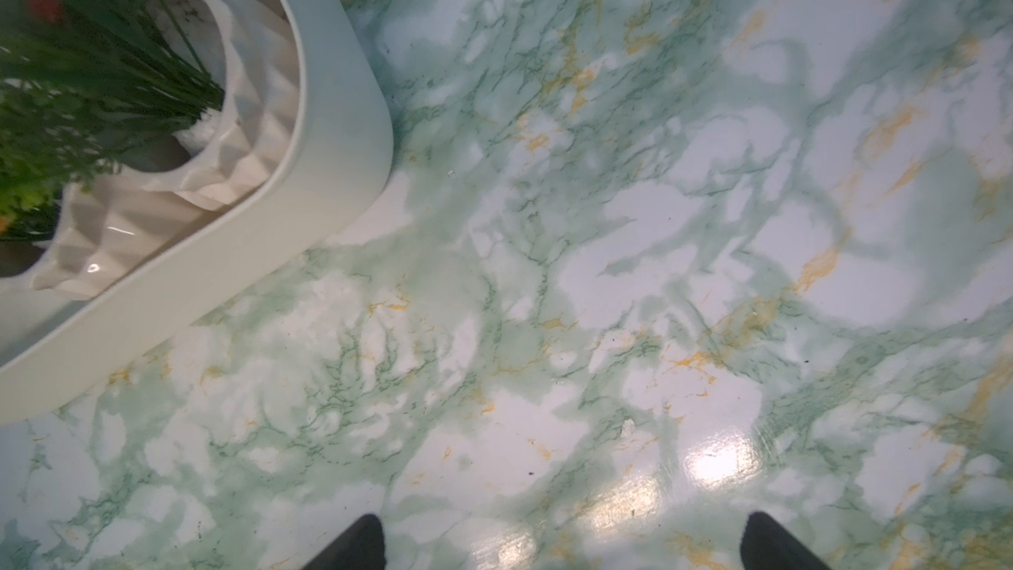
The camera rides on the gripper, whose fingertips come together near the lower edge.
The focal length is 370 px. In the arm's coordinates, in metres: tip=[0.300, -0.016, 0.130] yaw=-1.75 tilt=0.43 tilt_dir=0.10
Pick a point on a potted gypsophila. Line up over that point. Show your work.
Potted gypsophila: at (124, 72)
Where the gripper would land: (577, 409)
Offset right in the image ≈ -0.146 m
Offset up in the image ≈ 0.127 m
Image right, in the arm's axes = (cos(yaw), sin(yaw)) = (cos(-1.75), sin(-1.75)) = (-0.178, -0.984)
Image up, in the arm's axes = (-sin(yaw), cos(yaw)) = (0.984, -0.178)
Move = offset right * image right + offset up * image up = -0.146 * (-0.178, -0.984) + 0.127 * (0.984, -0.178) = (0.151, 0.121) m
Target = tip + move = (0.300, -0.016) + (0.151, 0.121) = (0.451, 0.105) m
Distance to move = sqrt(0.151^2 + 0.121^2) = 0.193 m
Lined up to begin with (within 0.02 m)? 0.193 >= 0.02, so no
